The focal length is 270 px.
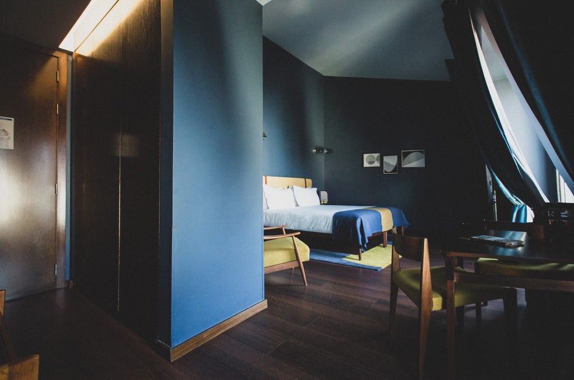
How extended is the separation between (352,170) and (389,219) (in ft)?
7.21

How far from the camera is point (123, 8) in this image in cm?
218

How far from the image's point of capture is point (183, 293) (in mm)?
1736

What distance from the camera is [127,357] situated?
1.68m

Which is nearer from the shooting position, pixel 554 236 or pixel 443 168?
pixel 554 236

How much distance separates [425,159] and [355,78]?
257 centimetres

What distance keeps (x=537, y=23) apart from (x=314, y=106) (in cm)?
551

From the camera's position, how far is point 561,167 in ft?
7.55

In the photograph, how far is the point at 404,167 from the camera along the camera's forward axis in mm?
6062

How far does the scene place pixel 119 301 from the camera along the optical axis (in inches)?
84.0

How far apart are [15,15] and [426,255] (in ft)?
12.0

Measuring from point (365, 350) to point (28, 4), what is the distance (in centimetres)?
359

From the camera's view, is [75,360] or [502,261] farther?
[502,261]

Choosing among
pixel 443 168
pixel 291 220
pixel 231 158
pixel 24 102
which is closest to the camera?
pixel 231 158

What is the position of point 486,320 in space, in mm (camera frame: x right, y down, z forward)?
(1556, 1015, 2123)

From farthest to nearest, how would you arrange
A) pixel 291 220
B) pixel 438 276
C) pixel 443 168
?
pixel 443 168
pixel 291 220
pixel 438 276

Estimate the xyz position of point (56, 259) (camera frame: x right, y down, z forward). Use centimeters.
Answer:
(-243, 73, 287)

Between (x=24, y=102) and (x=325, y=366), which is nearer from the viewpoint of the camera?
(x=325, y=366)

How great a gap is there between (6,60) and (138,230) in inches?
90.5

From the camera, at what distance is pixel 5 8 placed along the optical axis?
2.21 metres

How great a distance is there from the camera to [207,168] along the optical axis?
191 centimetres

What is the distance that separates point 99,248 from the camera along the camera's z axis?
2.45 metres

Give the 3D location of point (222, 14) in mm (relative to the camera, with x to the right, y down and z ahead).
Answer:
(-484, -1309, 2037)
